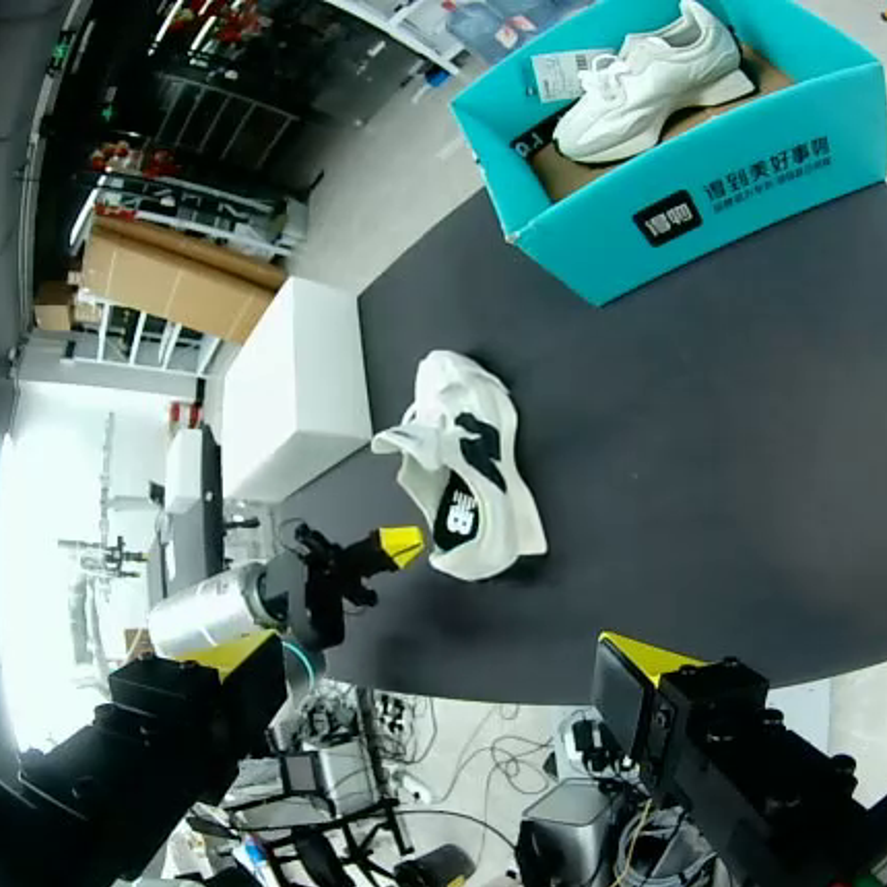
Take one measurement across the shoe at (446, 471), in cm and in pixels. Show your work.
Physical size: about 13.5 cm
Opposite edges: (404, 491), (515, 441)
Size in pixels = sqrt((515 - 404)^2 + (491 - 441)^2) = 122 px
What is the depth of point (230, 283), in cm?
285.0
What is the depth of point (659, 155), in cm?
22.0
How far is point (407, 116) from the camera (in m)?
2.10
